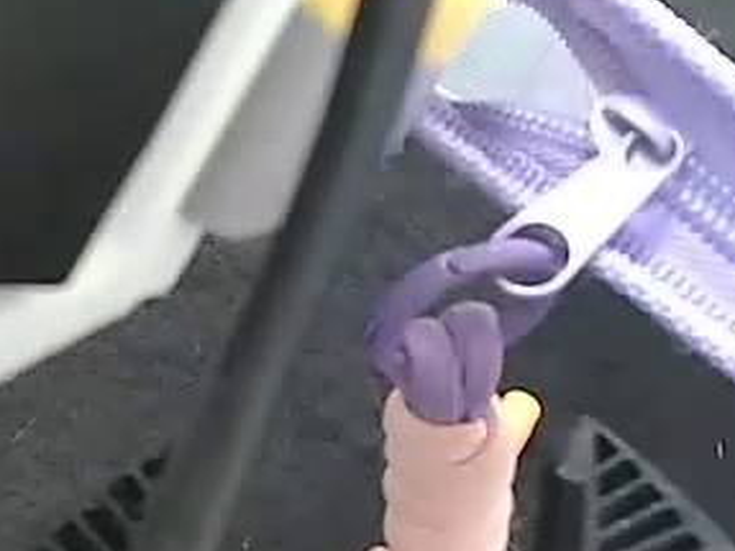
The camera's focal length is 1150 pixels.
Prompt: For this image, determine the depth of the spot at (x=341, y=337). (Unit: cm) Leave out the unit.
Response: 25.5

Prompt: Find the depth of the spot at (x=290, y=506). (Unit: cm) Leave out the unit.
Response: 22.1

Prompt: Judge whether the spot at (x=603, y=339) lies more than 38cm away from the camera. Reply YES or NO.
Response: NO

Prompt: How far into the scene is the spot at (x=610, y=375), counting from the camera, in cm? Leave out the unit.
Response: 27.6

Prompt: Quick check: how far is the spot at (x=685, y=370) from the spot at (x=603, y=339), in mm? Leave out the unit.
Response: 22

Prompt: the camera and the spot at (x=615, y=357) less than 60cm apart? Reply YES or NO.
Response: YES

